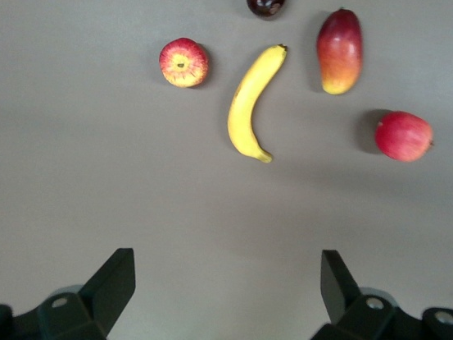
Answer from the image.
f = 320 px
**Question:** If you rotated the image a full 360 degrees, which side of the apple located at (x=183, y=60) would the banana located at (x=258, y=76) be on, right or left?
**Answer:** right

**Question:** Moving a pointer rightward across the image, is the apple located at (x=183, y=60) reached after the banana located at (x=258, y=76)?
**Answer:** no

